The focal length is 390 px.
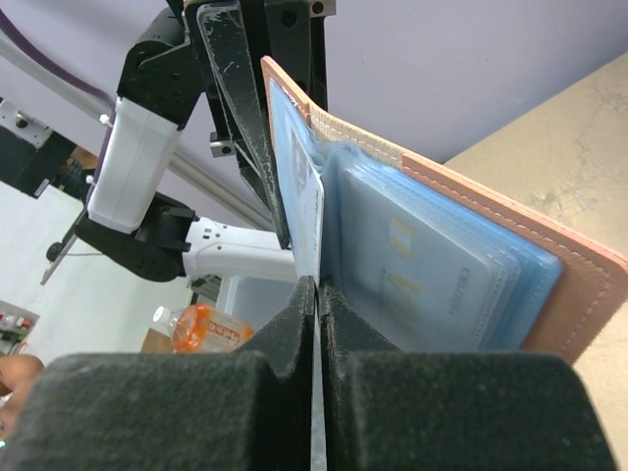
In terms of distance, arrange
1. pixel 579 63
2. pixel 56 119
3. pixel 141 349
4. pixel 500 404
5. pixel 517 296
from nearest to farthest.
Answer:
1. pixel 500 404
2. pixel 517 296
3. pixel 579 63
4. pixel 56 119
5. pixel 141 349

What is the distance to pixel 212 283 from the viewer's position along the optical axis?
135.2cm

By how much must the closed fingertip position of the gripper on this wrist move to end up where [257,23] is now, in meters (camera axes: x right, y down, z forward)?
(-0.030, -0.125, 0.041)

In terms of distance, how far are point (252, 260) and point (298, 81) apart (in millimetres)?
294

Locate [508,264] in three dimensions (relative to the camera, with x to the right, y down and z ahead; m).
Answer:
(0.044, 0.005, 0.089)

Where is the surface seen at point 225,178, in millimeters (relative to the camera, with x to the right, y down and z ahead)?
(-193, -127, 781)

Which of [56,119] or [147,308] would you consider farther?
[147,308]

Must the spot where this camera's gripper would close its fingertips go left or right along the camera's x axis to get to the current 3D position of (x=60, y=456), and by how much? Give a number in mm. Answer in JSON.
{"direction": "left", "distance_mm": 19}

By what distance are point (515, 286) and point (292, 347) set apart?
0.054 m

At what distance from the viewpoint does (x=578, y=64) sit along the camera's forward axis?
22.75 inches

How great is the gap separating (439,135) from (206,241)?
1.515 feet

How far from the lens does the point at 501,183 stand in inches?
22.81

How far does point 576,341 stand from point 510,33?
616 mm

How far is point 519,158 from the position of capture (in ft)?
1.896

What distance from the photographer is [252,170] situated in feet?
0.758

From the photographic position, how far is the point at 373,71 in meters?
0.614

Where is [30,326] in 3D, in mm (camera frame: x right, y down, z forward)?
(-1776, 524, 2332)

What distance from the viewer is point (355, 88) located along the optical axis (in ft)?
2.096

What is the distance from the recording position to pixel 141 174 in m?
0.381

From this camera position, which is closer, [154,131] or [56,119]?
[154,131]

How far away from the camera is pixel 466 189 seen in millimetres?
96

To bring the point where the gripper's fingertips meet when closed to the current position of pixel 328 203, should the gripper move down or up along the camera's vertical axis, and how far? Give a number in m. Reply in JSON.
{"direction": "up", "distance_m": 0.028}

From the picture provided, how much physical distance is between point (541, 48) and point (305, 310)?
64.8cm

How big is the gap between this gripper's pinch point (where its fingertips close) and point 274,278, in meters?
0.358

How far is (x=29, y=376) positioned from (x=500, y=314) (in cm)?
123.3

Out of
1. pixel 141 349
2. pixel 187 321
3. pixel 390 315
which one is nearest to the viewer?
pixel 390 315

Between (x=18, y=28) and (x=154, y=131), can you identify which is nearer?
(x=154, y=131)
